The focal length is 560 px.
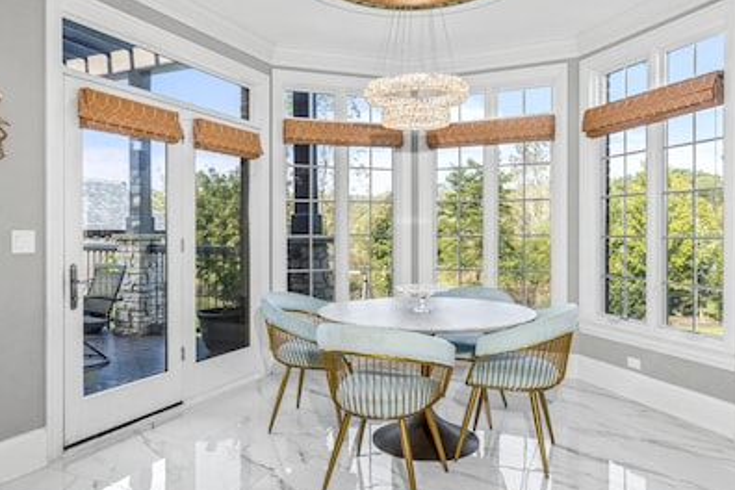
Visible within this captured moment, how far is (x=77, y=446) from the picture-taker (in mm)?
3120

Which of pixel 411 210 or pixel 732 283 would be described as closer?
pixel 732 283

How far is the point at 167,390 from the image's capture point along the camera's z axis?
12.3ft

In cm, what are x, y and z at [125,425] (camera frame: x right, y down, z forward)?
(-146, 109, 344)

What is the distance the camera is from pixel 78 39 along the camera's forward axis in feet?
10.3

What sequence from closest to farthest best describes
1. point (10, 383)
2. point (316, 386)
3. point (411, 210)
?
1. point (10, 383)
2. point (316, 386)
3. point (411, 210)

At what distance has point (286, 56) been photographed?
469 centimetres

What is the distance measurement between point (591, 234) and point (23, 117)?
12.6 feet

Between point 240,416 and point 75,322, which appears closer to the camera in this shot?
point 75,322

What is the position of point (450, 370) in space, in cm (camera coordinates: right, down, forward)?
(37, 56, 254)

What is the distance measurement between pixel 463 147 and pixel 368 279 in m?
1.45

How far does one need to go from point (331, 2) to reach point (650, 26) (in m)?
2.18

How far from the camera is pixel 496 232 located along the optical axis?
487 cm

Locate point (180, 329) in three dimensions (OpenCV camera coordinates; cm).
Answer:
(-127, 57, 387)

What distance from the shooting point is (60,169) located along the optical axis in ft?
9.82

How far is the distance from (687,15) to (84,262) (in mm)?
3953

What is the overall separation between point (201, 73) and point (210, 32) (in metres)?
0.30

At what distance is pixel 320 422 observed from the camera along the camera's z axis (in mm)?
3577

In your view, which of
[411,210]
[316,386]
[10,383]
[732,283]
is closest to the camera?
[10,383]

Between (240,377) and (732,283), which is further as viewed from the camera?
(240,377)

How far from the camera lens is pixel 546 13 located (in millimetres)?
3974

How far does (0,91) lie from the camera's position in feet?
8.89

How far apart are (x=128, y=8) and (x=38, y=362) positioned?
2.11 m
